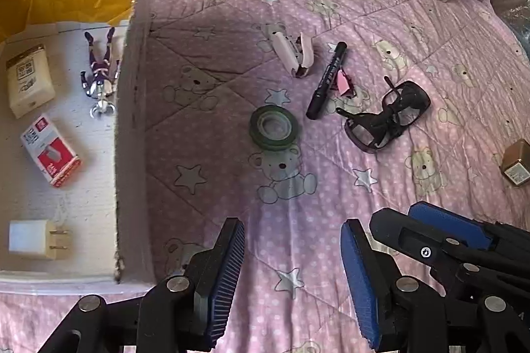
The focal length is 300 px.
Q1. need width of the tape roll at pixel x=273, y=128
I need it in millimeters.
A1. Probably around 49 millimeters.

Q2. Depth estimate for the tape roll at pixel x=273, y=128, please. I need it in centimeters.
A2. It's about 30.6 centimeters away.

